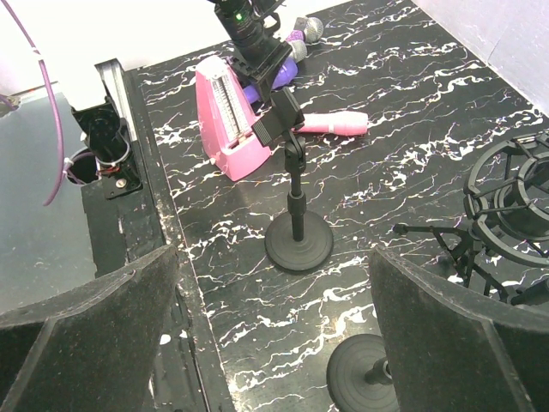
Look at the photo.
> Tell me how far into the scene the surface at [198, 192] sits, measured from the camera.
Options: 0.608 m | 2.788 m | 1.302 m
0.608 m
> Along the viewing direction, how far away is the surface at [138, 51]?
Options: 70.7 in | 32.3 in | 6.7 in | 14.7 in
32.3 in
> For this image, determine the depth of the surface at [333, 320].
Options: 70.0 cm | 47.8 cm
47.8 cm
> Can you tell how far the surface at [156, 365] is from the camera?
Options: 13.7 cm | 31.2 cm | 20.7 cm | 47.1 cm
47.1 cm
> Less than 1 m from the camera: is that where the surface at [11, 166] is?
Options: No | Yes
Yes
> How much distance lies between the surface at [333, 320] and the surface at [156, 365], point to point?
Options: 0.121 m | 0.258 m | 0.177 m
0.258 m
